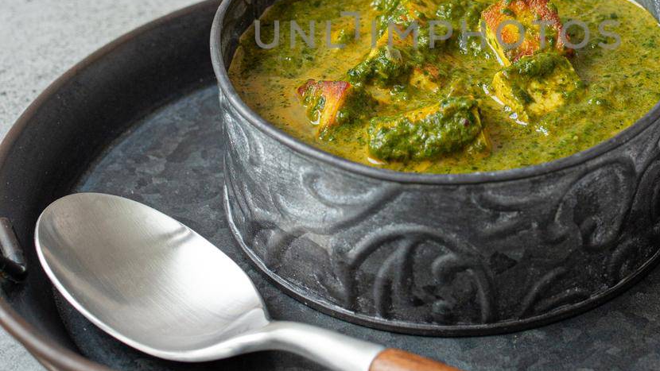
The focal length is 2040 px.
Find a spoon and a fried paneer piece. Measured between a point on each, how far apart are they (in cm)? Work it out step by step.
Spoon: pixel (234, 320), depth ≈ 53.3 cm
Fried paneer piece: pixel (429, 131), depth ≈ 54.1 cm
Offset across the image ≈ 7.1 cm
Depth offset = 54.1 − 53.3 = 0.8 cm
Total distance = √(offset across the image² + depth offset²) = √(7.1² + 0.8²) = 7.1 cm
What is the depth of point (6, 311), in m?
0.52
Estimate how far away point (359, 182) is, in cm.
51.3
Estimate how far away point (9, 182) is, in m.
0.58
